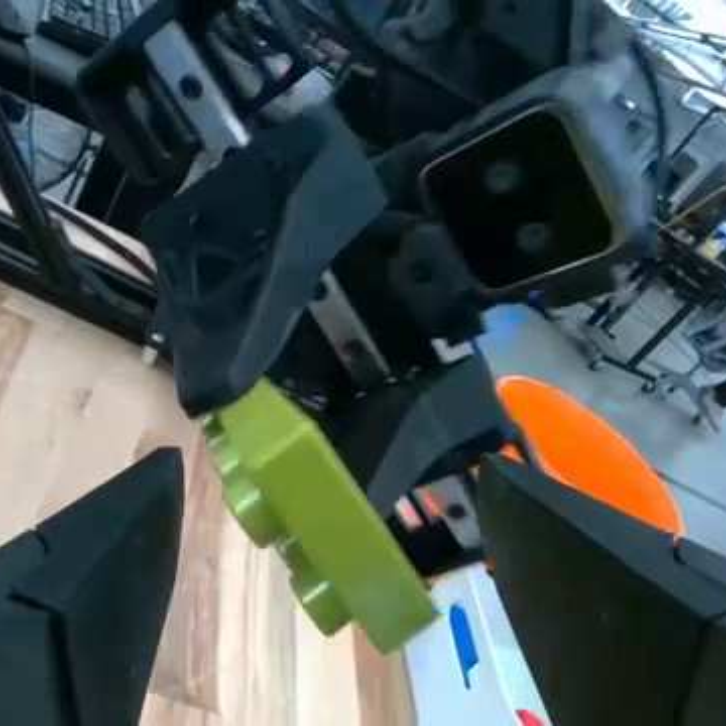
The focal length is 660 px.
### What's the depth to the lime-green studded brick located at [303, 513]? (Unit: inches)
It's 3 in away.

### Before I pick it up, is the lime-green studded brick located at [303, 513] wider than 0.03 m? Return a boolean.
false

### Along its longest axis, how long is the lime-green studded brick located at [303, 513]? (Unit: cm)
I'd guess 4 cm.

